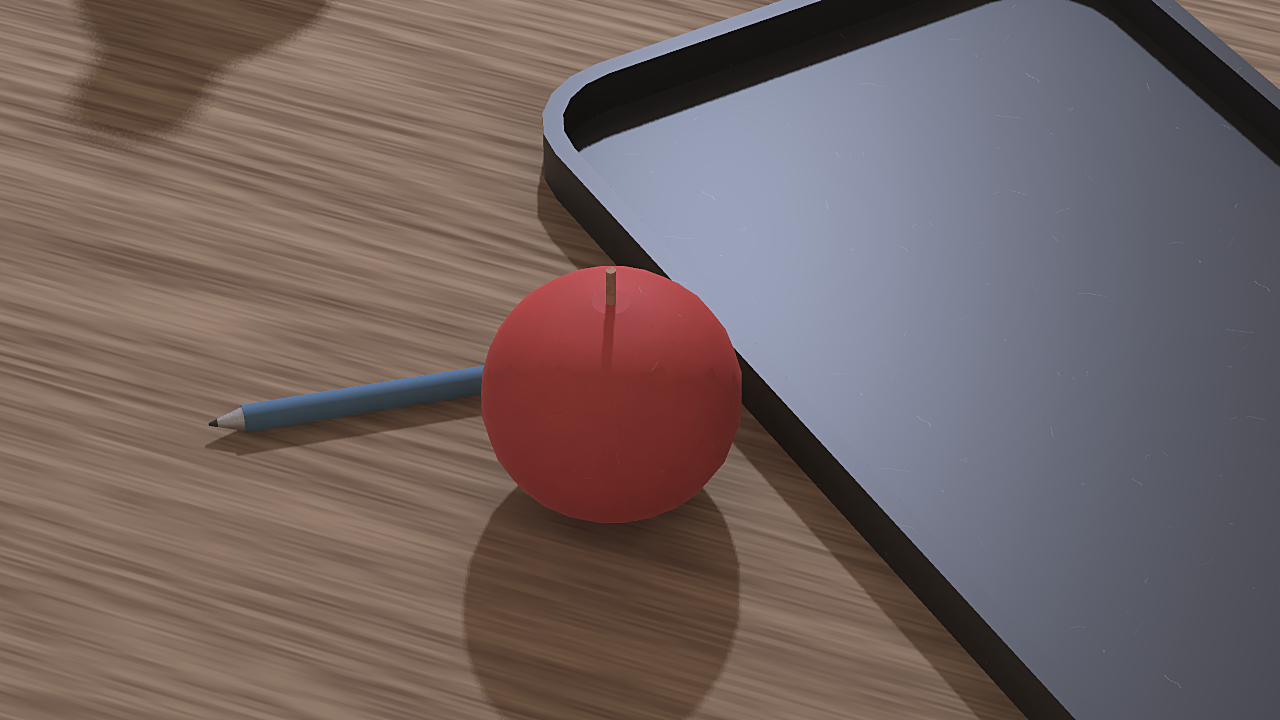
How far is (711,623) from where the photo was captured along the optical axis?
0.95 m

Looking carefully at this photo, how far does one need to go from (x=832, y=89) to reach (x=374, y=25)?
139 millimetres

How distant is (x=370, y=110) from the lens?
110.7 cm

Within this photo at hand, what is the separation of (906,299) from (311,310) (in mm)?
161

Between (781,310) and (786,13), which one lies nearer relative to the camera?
(781,310)

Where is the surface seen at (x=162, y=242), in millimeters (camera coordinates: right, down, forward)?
(-132, -32, 1061)

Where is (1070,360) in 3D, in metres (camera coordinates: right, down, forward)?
(0.114, 0.000, 1.018)

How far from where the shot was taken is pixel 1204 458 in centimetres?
98.9

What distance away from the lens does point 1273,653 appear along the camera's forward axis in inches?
36.84

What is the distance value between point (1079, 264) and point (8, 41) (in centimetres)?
32.4

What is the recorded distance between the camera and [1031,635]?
0.94 meters

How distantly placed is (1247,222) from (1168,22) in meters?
0.08

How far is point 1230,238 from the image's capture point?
3.469ft

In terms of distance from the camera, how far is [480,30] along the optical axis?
1.14m

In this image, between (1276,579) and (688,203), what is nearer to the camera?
(1276,579)

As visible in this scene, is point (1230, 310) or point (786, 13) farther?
point (786, 13)

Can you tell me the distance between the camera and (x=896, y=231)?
1.06 m
